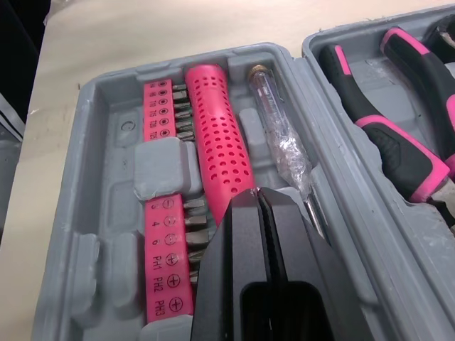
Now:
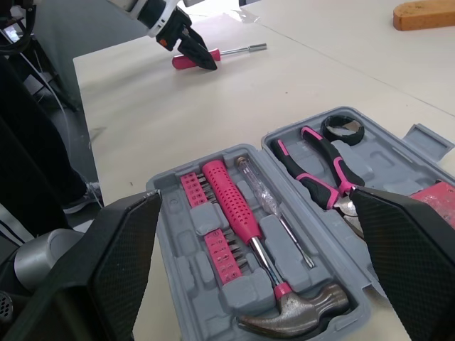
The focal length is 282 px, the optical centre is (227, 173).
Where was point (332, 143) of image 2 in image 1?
[446, 67]
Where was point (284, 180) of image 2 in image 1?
[333, 121]
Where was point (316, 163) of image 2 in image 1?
[400, 102]
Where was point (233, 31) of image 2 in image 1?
out of view
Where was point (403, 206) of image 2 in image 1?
on the gripper
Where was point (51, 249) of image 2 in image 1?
out of view
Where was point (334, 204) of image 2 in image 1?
[433, 194]
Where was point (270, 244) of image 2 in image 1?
hidden
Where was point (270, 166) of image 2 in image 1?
[310, 90]
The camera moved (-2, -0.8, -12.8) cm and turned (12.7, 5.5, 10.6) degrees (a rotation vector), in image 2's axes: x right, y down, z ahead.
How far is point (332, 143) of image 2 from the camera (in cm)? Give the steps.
Same point in image 1: (446, 67)
Lens distortion: small
With the camera's turn undone = (446, 67) rotated by (-12.7, -5.5, -10.6) degrees = (379, 107)
Disparity in x = 379 - 332 = 47 px
Pixels from centre = 379 - 227 = 152 px
Depth = (focal length · move right - pixels from centre · move ahead) / disparity = (282 · (-2) - 152 · (-12.8)) / 47 = (-564 - (-1945.6)) / 47 = 1381.6 / 47 = 29.4 cm
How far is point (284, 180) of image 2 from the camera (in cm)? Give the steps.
Same point in image 1: (333, 121)
Lens distortion: small
With the camera's turn undone = (333, 121) rotated by (-12.7, -5.5, -10.6) degrees = (296, 169)
Disparity in x = 296 - 284 = 12 px
Pixels from centre = 296 - 227 = 69 px
Depth = (focal length · move right - pixels from centre · move ahead) / disparity = (282 · (-2) - 69 · (-12.8)) / 12 = (-564 - (-883.2)) / 12 = 319.2 / 12 = 26.6 cm
